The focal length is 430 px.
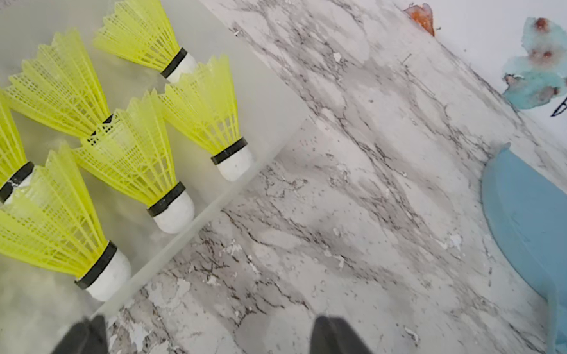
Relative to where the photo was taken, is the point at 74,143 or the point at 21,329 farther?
the point at 74,143

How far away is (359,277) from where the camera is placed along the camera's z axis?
1.069 ft

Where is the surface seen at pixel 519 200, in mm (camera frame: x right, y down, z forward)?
(199, 14, 434)

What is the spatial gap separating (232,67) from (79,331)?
0.801ft

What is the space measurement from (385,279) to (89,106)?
229mm

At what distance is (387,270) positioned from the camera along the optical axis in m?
0.339

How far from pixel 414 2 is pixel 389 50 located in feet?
0.276

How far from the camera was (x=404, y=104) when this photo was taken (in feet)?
1.421

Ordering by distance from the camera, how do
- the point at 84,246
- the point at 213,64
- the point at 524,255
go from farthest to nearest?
the point at 524,255 > the point at 213,64 > the point at 84,246

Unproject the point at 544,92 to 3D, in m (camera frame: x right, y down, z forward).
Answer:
(0.258, -0.085, 0.493)

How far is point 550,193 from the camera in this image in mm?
455

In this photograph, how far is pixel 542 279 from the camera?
379 millimetres

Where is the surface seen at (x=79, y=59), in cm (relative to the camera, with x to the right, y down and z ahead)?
(-12.1, -6.4, 23.1)

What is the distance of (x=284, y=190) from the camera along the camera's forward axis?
328 mm

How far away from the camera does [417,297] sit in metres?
0.341

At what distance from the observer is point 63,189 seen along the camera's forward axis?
7.84 inches

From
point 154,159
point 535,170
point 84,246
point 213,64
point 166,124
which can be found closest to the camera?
point 84,246

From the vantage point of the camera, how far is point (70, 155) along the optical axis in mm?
212

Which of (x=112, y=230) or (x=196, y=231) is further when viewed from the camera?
(x=196, y=231)

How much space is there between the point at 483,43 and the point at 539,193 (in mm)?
153

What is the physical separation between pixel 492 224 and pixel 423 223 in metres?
0.062

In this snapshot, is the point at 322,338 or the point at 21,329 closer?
the point at 322,338

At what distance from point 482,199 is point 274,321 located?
22.4cm
